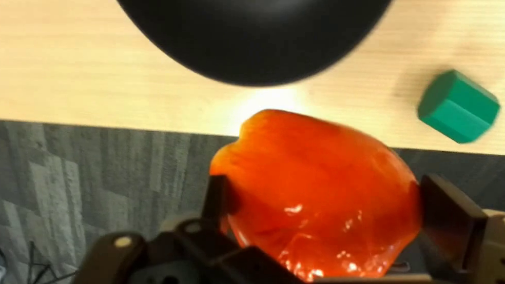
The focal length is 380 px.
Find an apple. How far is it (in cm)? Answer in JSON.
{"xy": [315, 190], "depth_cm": 13.6}
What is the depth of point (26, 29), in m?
0.341
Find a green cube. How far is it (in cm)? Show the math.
Location: (460, 108)
Endpoints: (427, 87), (490, 128)
Size in pixels = sqrt((490 - 427)^2 + (128 - 87)^2) = 75 px
Actual size ≈ 5.4 cm
Depth = focal length * actual size / size in pixels = 380 * 5.4 / 75 = 27.4 cm
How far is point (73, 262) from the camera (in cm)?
203.3
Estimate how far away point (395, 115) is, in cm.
30.8
